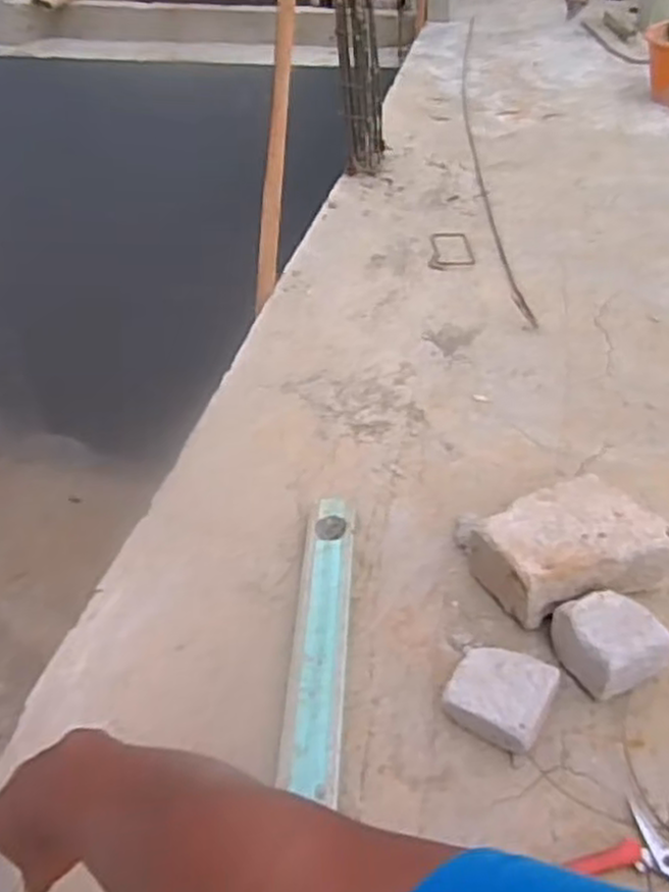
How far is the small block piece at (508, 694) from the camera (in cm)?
81.0
